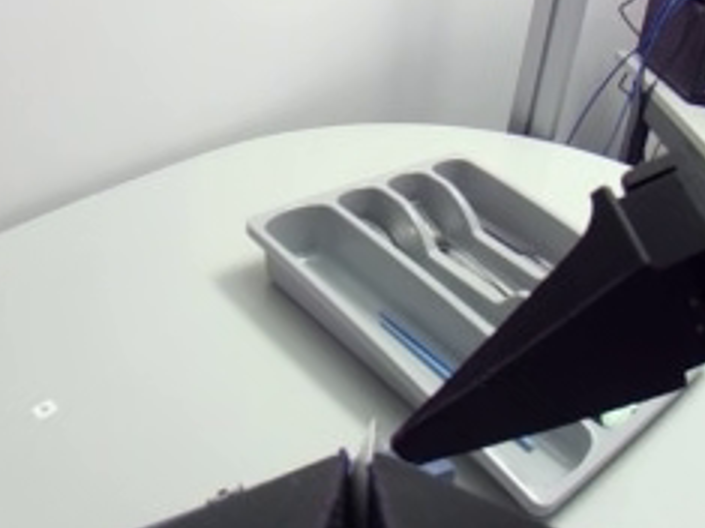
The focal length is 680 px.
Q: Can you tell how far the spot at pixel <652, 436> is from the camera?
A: 50.7 centimetres.
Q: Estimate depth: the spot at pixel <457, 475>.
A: 46.7 centimetres.
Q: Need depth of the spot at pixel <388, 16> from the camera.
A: 97.5 centimetres.
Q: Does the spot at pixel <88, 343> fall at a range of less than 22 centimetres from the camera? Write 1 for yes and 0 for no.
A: 0
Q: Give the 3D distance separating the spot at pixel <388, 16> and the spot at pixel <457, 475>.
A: 73.0 centimetres.
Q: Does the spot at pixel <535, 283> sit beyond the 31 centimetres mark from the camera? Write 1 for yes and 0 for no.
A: 1
